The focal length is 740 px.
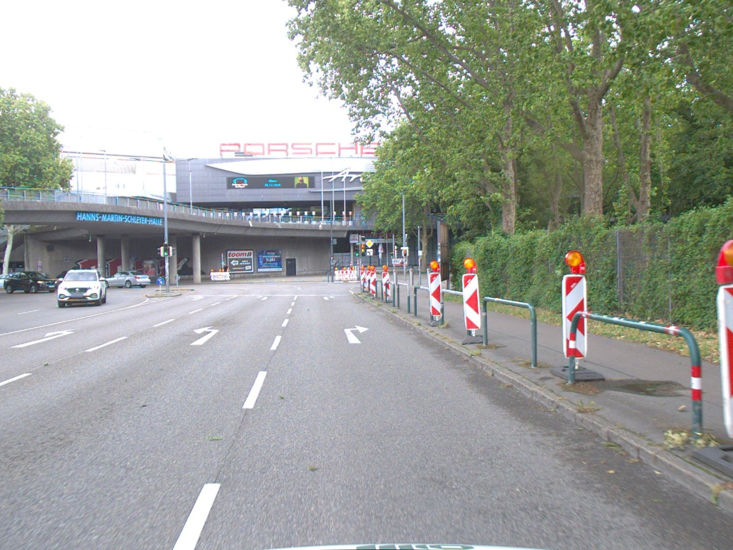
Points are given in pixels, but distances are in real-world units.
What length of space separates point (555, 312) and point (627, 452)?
559 inches

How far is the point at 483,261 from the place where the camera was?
27966 mm

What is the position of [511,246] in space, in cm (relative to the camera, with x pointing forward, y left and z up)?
(2549, -501, 94)

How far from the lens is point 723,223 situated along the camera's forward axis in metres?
12.6

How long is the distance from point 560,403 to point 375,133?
3456cm

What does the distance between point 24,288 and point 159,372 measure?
50.1 metres

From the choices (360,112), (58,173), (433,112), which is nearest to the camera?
(433,112)

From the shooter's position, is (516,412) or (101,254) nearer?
(516,412)

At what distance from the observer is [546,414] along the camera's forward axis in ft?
25.6

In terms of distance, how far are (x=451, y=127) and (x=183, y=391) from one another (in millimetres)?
22756

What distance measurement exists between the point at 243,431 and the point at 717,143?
35.8 feet

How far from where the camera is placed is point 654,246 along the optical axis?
15362 millimetres

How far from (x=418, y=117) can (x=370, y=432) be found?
29.5 meters

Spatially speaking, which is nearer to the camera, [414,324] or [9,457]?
[9,457]

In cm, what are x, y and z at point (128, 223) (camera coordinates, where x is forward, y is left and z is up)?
(6437, 2066, 425)

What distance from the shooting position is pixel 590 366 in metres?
10.1

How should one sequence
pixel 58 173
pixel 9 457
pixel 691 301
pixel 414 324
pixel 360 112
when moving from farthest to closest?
pixel 58 173 → pixel 360 112 → pixel 414 324 → pixel 691 301 → pixel 9 457

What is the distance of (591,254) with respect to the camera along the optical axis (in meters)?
18.9

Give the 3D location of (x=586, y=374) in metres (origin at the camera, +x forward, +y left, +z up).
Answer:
(9.21, -2.75, -1.18)

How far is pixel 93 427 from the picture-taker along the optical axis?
23.9 feet

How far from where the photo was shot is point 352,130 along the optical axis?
134 feet

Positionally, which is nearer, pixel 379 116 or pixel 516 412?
pixel 516 412

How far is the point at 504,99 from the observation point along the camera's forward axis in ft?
64.3
